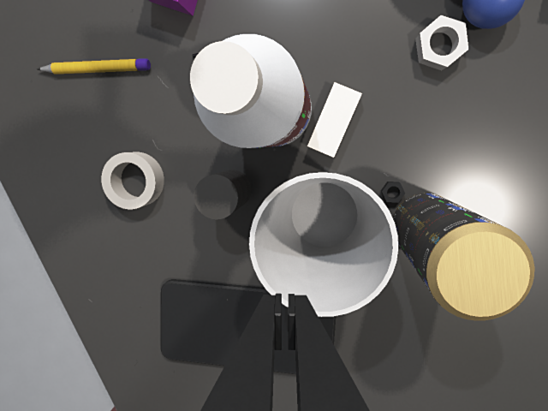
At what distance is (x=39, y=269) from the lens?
143.2 cm

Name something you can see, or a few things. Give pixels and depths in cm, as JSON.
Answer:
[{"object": "bottle", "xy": [240, 87], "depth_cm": 17.8}, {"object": "block", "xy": [334, 119], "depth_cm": 32.2}, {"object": "phone", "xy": [217, 322], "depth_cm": 37.1}, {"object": "nut", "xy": [397, 196], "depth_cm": 33.6}, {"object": "cup", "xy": [324, 242], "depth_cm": 35.2}, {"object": "can", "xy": [464, 257], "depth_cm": 21.1}]

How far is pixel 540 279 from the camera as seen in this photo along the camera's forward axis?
33.7 cm

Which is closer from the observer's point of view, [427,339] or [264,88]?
[264,88]

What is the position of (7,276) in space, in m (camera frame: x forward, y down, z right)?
(1.453, 0.248, -0.936)

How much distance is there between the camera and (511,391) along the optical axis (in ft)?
1.161

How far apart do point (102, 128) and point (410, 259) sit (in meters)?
0.280

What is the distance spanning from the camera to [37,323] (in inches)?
57.70

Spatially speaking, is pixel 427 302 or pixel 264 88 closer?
pixel 264 88

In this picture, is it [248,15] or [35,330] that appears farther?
[35,330]

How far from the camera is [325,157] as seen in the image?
13.59 inches

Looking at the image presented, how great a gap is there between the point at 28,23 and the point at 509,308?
42.3cm

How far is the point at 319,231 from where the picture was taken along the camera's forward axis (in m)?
0.351

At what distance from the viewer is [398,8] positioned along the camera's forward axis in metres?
0.321

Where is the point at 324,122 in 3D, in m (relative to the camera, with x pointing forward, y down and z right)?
(0.323, -0.065, 0.040)

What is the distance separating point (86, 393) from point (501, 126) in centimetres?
161.4

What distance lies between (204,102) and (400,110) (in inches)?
7.99

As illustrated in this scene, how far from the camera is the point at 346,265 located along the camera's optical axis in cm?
30.3
